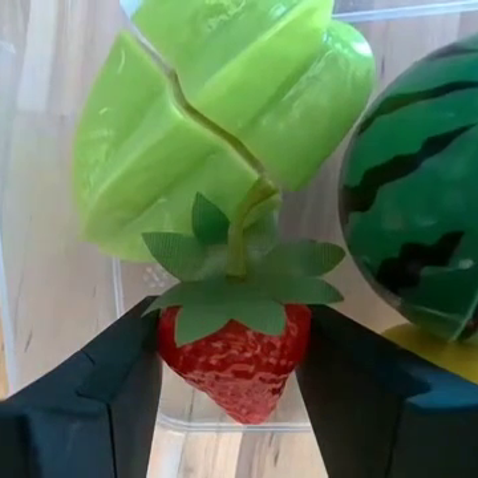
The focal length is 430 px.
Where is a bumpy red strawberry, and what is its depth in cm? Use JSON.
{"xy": [233, 359], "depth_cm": 8.3}
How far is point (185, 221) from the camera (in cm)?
9.4
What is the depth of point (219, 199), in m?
0.092
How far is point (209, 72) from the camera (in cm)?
8.1
